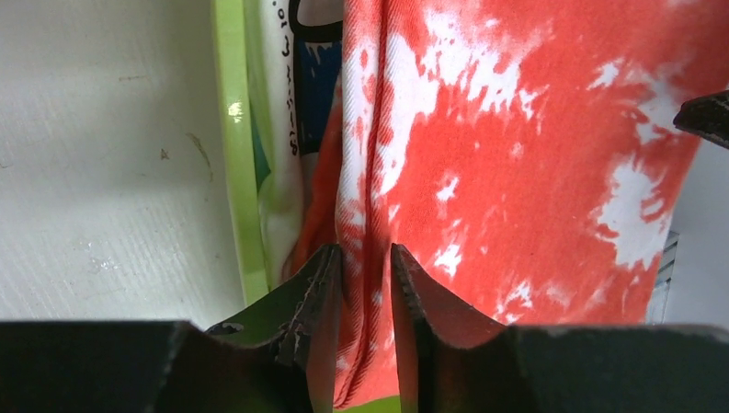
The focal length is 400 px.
[request] What is the distance between the camera and the cloth at pixel 527,118 (cm)?
[reply] 18.0
[request] What's the distance from my viewpoint to the spot at 373,349 (cm)?
[reply] 15.4
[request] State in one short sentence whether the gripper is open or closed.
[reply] The gripper is partly open, with its fingertips apart.
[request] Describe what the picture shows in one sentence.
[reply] A black two-fingered gripper reaches toward a red and white mottled cloth lying over other fabrics beside a light green edge, with a pale, slightly marked surface on the left.
[request] Which of the two, the spot at 275,381 or the spot at 118,43, is further from the camera?
[reply] spot at 118,43
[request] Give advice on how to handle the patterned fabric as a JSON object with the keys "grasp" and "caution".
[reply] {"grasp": "pinch a raised fold between the fingertips", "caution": "lift slowly so it does not drag the other fabrics along"}
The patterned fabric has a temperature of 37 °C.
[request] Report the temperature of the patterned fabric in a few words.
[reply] 37 °C
